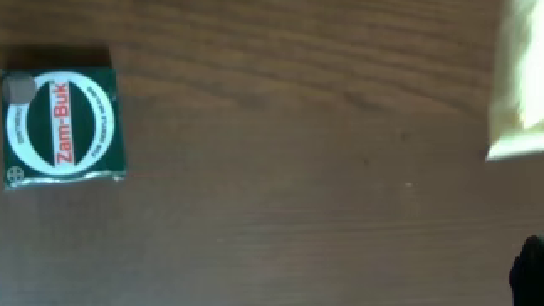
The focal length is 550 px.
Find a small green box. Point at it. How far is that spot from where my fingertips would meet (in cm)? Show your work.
Where the fingertips would meet: pixel (242, 270), depth ≈ 9.5 cm
Small green box: pixel (59, 101), depth ≈ 29.5 cm
Ahead = object depth - fingertip depth = 29.5 - 9.5 = 20.0 cm
Right of the fingertips ≈ -10.1 cm
Down from the fingertips ≈ -2.0 cm
Straight-line distance = √(ahead² + right² + down²) = √(20.0² + (-10.1)² + (-2.0)²) = 22.5 cm
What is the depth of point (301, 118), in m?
0.370
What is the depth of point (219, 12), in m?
0.362
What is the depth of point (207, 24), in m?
0.358
